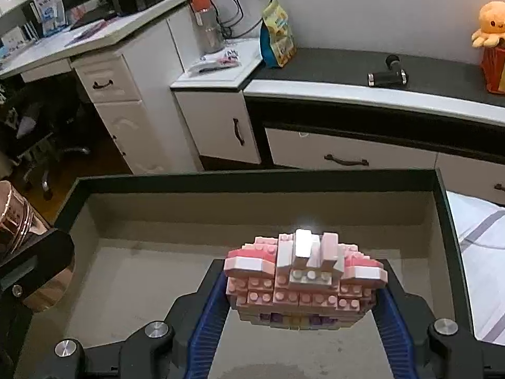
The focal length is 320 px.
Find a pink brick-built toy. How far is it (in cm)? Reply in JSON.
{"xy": [303, 280], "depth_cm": 8.8}
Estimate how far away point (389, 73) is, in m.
0.921
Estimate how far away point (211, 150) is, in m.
1.290
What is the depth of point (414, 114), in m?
0.855
